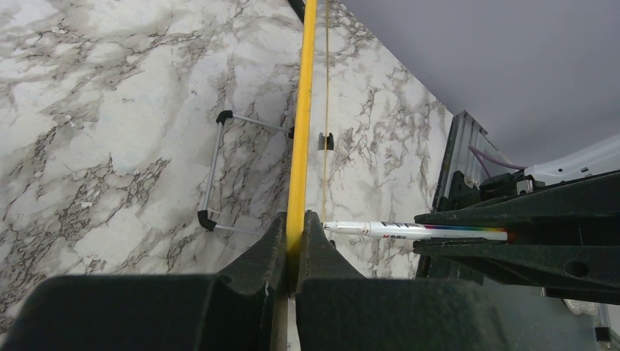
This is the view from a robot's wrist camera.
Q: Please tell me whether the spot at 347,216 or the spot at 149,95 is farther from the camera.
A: spot at 347,216
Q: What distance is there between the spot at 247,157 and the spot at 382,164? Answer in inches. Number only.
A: 9.8
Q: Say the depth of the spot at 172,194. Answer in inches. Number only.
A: 13.4
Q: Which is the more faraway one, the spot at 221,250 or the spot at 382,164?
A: spot at 382,164
